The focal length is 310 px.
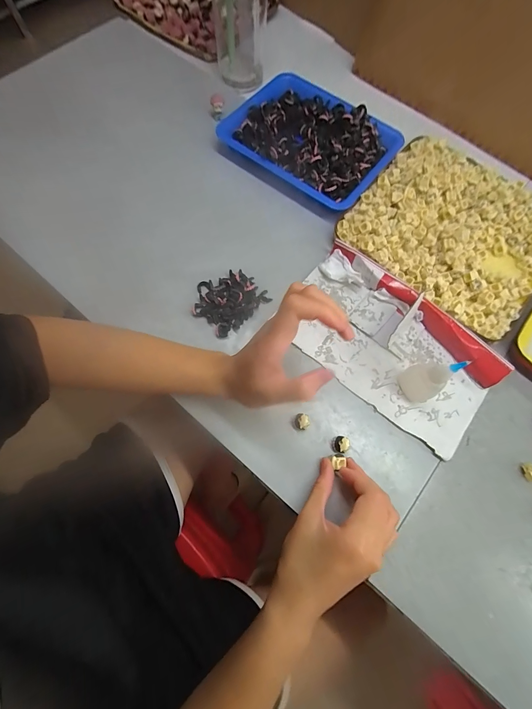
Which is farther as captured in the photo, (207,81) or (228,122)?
(207,81)

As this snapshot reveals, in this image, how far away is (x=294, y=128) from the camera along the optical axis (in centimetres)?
43.9

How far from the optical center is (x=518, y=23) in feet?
1.207

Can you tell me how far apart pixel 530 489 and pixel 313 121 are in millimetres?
527

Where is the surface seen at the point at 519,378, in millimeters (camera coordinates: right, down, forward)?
(281, 27, 340)

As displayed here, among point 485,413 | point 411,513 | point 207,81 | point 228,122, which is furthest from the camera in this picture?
point 207,81

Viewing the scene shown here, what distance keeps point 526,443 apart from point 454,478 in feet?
0.299

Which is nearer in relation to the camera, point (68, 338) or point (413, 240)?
point (68, 338)

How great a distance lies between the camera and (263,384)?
249mm

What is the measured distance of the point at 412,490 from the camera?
305 mm

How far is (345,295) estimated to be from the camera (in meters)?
0.369

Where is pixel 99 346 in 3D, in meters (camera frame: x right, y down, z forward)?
(-0.166, -0.008, 0.306)

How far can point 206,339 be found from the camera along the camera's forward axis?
35.1 centimetres

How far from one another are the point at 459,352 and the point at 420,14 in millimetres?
447

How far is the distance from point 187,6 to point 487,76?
1.602 ft

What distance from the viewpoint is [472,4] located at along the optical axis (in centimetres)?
37.4

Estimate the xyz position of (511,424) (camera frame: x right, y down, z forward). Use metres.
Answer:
(0.264, 0.075, 0.330)

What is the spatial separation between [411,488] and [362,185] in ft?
1.192

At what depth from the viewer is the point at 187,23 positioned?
0.509 m

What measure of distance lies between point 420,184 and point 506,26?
21.4 cm

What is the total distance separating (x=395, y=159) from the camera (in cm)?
41.1

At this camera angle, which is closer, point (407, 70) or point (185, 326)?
point (185, 326)

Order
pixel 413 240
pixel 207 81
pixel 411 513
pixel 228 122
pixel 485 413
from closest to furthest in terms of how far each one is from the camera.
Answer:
1. pixel 411 513
2. pixel 485 413
3. pixel 413 240
4. pixel 228 122
5. pixel 207 81
